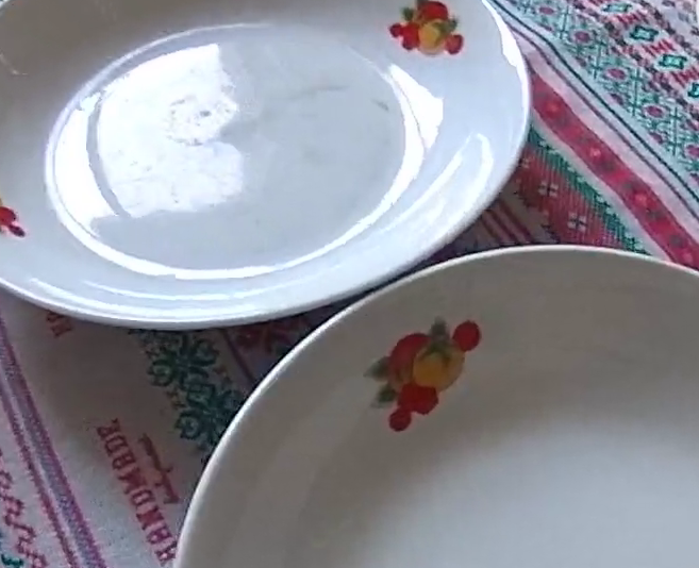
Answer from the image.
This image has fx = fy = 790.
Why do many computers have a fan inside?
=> The fan moves air through the computer to keep its parts from overheating.
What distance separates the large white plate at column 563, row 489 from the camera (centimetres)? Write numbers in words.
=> eighteen centimetres
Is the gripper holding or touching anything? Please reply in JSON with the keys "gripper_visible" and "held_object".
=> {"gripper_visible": false, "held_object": null}
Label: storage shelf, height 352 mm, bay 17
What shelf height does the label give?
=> 352 mm
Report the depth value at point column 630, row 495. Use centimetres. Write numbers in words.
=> eighteen centimetres
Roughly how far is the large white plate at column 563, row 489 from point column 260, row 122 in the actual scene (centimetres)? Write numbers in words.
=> fifteen centimetres
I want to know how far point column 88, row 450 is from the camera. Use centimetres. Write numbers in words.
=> nineteen centimetres
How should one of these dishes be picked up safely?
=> Gently, by the rim; it may chip.
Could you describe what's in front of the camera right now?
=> Two glossy, pale dishes decorated with small red and yellow fruit designs sit close together on a patterned cloth. The cloth has colourful bands in red, green, purple and white, with some printed lettering. Light reflects brightly off the dish farther from the camera.
